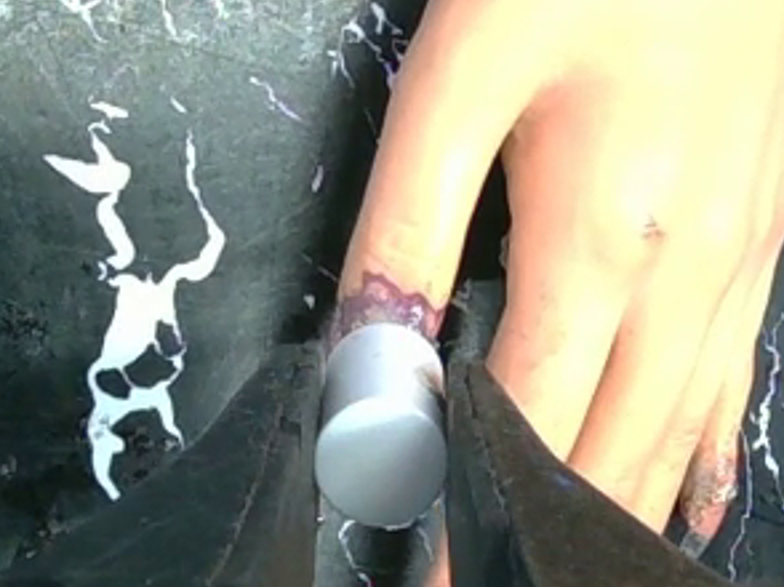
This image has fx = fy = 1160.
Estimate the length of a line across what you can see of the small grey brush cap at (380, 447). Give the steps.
Actual size ≈ 2.7 cm
Endpoints: (380, 324), (380, 526)
Apparent size = 526 - 324 = 202 px
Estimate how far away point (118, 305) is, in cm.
19.8
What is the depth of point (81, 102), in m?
0.193
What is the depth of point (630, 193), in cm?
18.4
